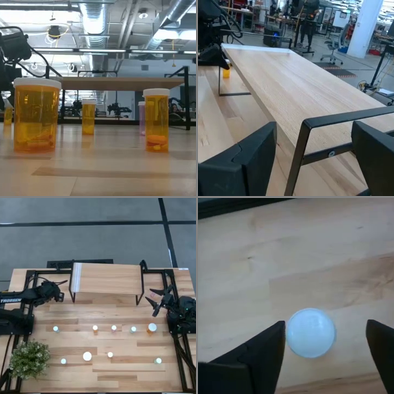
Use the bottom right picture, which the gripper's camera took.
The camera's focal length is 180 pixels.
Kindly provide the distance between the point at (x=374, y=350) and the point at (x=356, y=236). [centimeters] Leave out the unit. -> 12.8
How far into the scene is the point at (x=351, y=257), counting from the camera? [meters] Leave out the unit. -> 0.172
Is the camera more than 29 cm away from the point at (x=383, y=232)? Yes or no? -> no
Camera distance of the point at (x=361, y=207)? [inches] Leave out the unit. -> 7.5
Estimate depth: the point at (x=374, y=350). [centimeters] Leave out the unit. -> 9.2
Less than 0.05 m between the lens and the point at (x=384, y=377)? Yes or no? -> no
